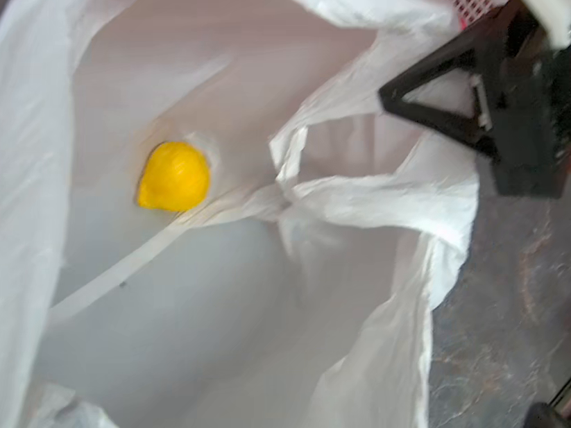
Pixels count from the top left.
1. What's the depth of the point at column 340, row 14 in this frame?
21.3 centimetres or so.
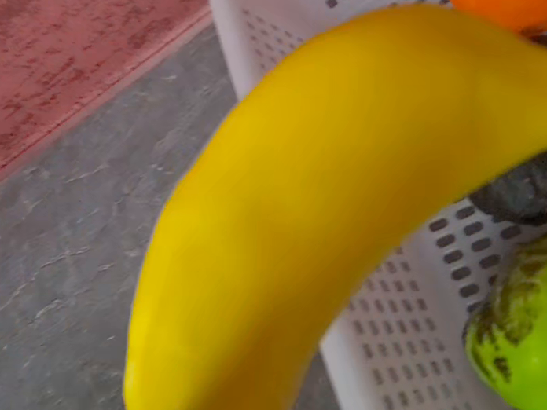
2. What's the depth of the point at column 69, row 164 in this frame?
51.3 centimetres or so.
